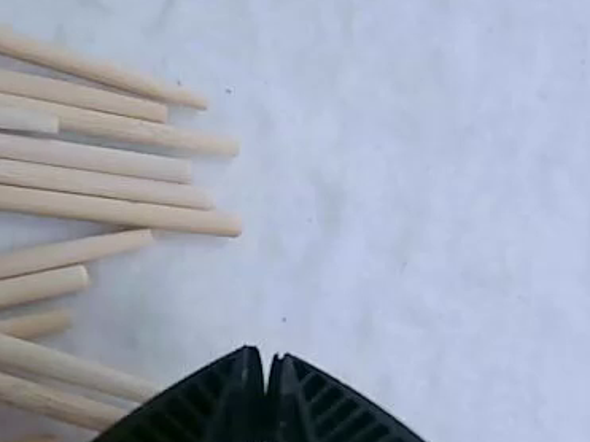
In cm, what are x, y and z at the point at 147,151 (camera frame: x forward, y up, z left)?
(16.7, 1.6, 3.4)

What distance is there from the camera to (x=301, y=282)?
0.17 m

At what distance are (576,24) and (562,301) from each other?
3.44 inches

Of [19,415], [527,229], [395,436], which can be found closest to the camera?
[395,436]

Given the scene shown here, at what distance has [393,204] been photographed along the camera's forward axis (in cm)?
18.3

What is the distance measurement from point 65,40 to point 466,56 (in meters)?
0.11

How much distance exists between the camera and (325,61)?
18.9cm

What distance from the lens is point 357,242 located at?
0.580 feet

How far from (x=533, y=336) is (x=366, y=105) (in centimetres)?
7.4

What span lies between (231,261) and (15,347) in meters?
0.05

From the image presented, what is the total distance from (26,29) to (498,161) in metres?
0.12

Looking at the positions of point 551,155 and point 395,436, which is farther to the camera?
point 551,155

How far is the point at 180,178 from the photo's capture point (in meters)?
0.17

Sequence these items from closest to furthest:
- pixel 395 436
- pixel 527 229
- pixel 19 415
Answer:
pixel 395 436, pixel 19 415, pixel 527 229

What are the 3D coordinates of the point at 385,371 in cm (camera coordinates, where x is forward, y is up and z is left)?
(16.9, -3.6, -2.2)

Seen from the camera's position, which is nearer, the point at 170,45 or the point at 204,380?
the point at 204,380

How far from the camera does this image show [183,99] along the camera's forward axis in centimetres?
17.1

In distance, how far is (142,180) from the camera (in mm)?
163

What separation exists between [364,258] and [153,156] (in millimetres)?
56

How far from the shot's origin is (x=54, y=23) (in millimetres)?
169

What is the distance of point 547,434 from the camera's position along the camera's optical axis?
177mm

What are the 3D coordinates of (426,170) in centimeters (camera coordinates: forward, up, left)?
(18.9, 1.3, -3.5)

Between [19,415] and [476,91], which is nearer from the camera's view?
[19,415]
